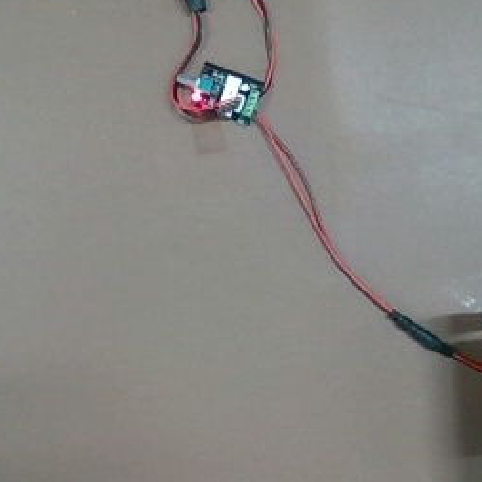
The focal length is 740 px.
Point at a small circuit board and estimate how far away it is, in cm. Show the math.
Position in the image: (223, 92)
Edges: (190, 82), (255, 104)
Span in the image = sqrt((255 - 190)^2 + (104 - 82)^2) = 69 px
True span: about 5.2 cm
Depth = focal length * true span / span in the image = 740 * 5.2 / 69 = 55.8 cm
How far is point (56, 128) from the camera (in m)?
0.581
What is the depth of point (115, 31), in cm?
57.1
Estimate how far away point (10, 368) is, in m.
0.603
